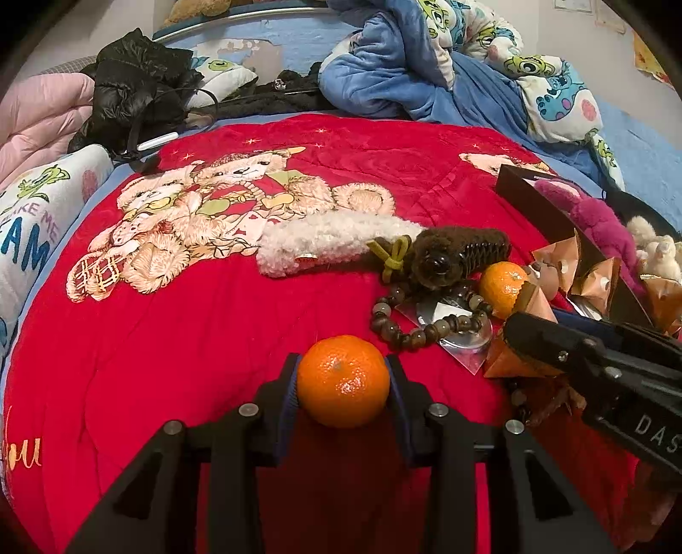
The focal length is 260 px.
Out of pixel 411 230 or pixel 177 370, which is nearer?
pixel 177 370

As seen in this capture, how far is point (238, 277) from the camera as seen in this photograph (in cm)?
16.1

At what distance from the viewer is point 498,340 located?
0.399 feet

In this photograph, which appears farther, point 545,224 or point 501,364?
point 545,224

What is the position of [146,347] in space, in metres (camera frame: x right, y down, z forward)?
(-0.115, 0.032, 0.120)

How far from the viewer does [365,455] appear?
0.10m

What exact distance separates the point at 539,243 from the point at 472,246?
17.3 centimetres

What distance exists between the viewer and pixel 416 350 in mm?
132

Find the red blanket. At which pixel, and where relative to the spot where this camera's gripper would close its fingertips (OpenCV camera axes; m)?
(192,333), offset (-0.085, -0.011, 0.000)

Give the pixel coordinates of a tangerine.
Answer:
(343, 380)

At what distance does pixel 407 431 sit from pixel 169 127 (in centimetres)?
86.8

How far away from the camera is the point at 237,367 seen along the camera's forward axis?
12.1cm

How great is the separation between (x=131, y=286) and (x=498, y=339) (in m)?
0.24

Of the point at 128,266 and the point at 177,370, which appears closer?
the point at 177,370

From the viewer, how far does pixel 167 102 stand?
472 millimetres

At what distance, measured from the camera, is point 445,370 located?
125 millimetres

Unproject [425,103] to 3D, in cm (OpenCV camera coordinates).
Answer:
(24.4, -55.2, 58.8)

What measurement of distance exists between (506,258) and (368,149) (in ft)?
1.00

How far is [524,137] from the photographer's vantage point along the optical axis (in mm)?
610
